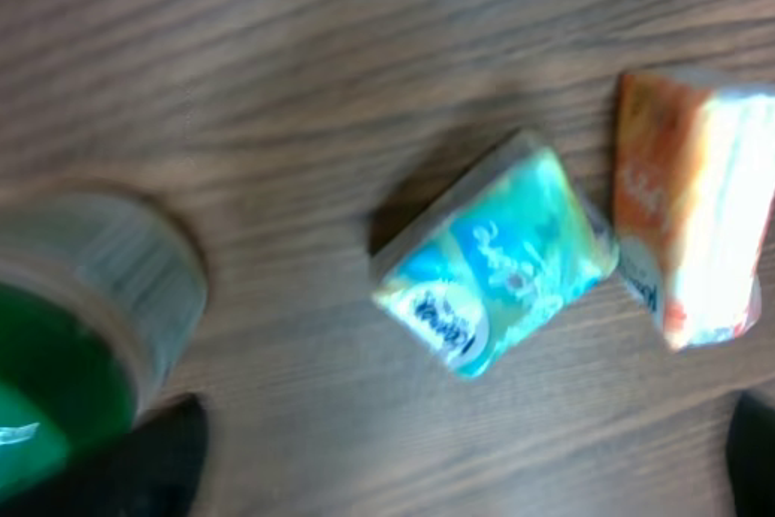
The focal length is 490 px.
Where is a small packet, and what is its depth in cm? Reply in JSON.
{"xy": [705, 123], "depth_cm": 11.8}
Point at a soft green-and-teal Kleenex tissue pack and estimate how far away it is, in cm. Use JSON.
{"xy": [505, 250], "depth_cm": 14.7}
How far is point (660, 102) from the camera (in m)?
0.134
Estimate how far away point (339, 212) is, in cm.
17.1
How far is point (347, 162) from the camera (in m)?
0.163
